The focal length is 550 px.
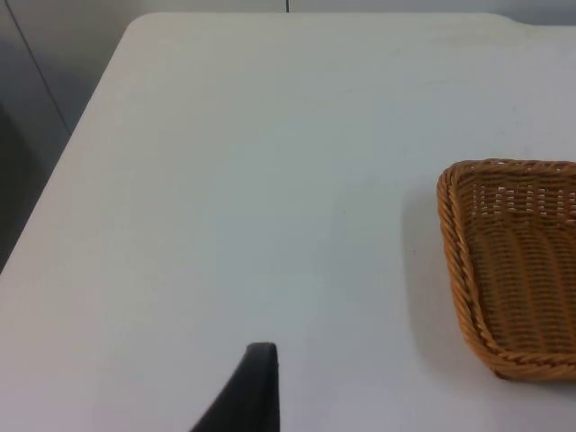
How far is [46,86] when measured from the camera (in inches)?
35.78

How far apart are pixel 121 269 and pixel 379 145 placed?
28.9 centimetres

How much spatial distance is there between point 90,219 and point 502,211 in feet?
1.257

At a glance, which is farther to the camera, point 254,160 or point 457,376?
point 254,160

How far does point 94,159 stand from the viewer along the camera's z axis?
1.912 ft

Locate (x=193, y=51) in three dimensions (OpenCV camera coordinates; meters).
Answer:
(-0.125, -0.223, 0.711)

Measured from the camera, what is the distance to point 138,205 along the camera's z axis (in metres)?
0.538

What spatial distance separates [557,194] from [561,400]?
0.181 metres

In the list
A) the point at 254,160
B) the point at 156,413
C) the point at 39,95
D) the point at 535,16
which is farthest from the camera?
the point at 39,95

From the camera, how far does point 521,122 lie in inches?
23.73

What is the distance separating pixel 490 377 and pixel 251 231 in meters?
0.236

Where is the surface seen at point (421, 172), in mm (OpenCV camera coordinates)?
(131, -54, 558)

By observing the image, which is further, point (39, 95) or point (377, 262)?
point (39, 95)

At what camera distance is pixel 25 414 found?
1.335 feet

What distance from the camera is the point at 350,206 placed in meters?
0.529

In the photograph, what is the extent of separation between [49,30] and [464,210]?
680 mm

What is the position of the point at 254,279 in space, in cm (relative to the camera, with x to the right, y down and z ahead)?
(-3.2, 4.6, 47.8)

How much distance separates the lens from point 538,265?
0.471 m

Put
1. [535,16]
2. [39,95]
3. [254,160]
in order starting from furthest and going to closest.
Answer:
[39,95], [535,16], [254,160]

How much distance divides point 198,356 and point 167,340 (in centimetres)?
3.0

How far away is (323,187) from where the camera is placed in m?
0.548

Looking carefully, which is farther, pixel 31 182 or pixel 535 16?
pixel 31 182

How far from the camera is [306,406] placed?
405mm
